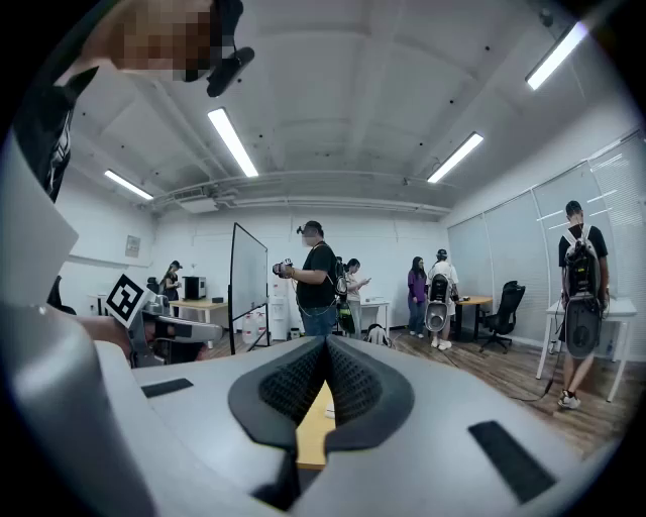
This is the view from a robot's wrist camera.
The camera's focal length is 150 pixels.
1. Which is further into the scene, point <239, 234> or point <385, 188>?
point <385, 188>
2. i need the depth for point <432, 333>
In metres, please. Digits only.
2.48
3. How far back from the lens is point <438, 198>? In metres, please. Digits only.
3.77
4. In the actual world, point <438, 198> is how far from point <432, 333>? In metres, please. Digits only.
3.74
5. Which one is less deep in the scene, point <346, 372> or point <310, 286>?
point <346, 372>
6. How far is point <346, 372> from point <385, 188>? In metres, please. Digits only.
4.41
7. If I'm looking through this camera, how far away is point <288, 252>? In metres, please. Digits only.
3.55
